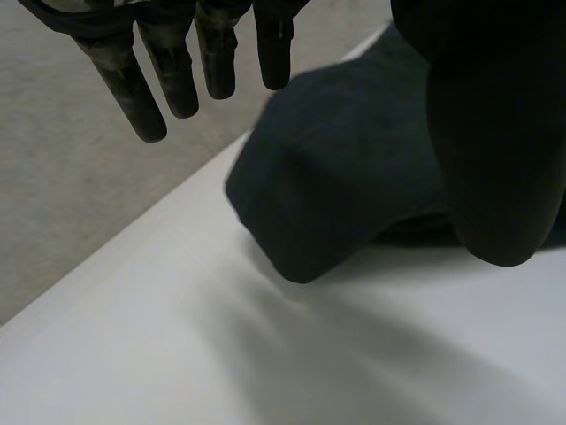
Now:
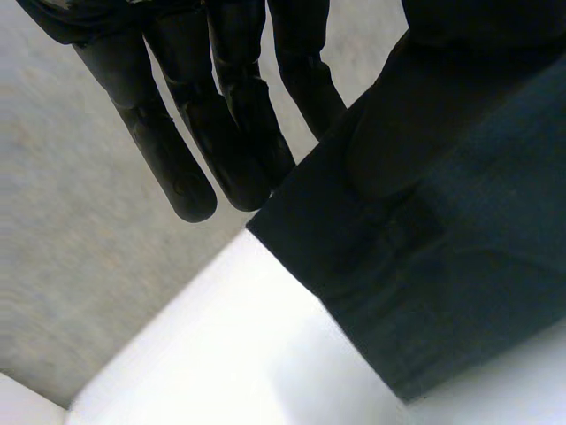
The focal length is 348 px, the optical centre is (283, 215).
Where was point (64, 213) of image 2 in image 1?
out of view
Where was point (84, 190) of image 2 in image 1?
out of view
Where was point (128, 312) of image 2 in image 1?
[31, 265]
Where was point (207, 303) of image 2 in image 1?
[130, 252]
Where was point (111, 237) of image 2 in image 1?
[12, 165]
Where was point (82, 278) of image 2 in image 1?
out of view
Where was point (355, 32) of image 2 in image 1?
out of view
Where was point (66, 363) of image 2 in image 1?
out of view
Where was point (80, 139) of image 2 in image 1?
out of view
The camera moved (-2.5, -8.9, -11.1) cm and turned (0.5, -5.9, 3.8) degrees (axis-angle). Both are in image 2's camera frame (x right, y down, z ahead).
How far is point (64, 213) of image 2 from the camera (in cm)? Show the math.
In image 1: out of view, so can't triangulate
Estimated depth ≈ 62.9 cm
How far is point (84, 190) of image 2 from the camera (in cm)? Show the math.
In image 1: out of view, so can't triangulate
Estimated depth ≈ 63.8 cm
